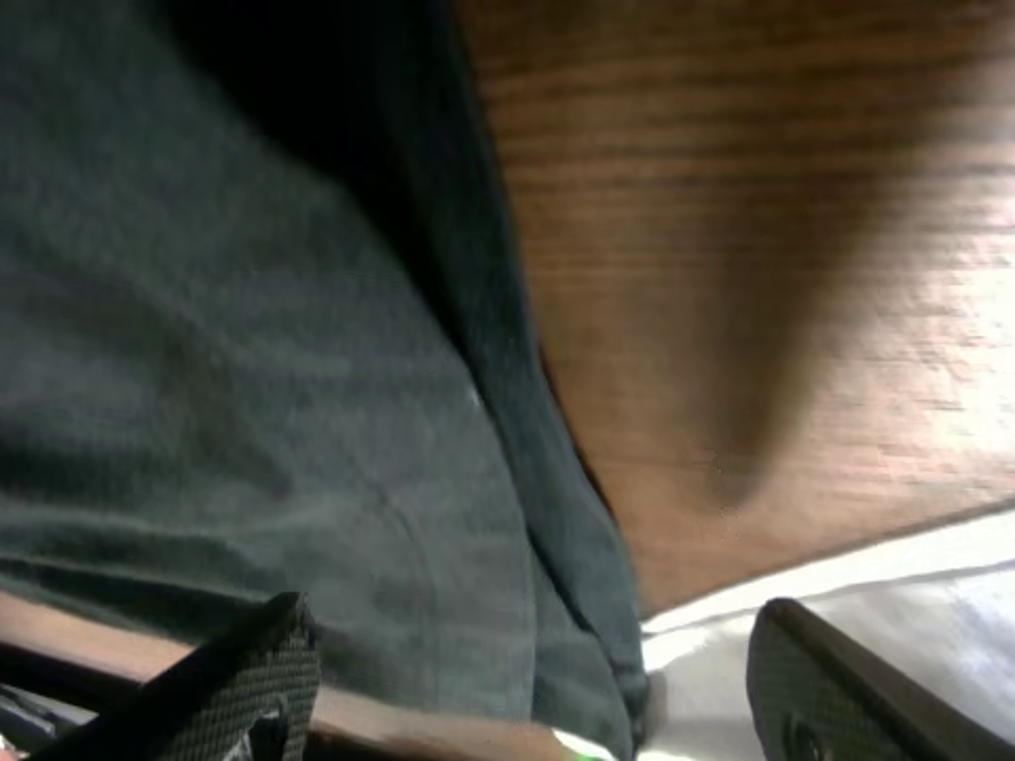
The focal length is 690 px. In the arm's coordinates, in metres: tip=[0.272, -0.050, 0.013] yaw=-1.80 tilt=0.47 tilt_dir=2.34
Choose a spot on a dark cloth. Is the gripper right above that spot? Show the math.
Dark cloth: at (208, 402)
Spot straight below the gripper: (569, 503)
Error right in the picture ≈ -0.060 m
Error up in the picture ≈ 0.008 m
Picture right, in the arm's axes = (cos(yaw), sin(yaw)) = (cos(-1.80), sin(-1.80)) = (-0.227, -0.974)
Picture up, in the arm's axes = (-sin(yaw), cos(yaw)) = (0.974, -0.227)
Move = error right × picture right + error up × picture up = -0.060 × (-0.227, -0.974) + 0.008 × (0.974, -0.227) = (0.021, 0.057) m
New position = tip + move = (0.272, -0.050) + (0.021, 0.057) = (0.293, 0.007) m
Distance to move = √(0.021² + 0.057²) = 0.061 m
Lined up (within 0.02 m)? 0.061 ≥ 0.02, so no
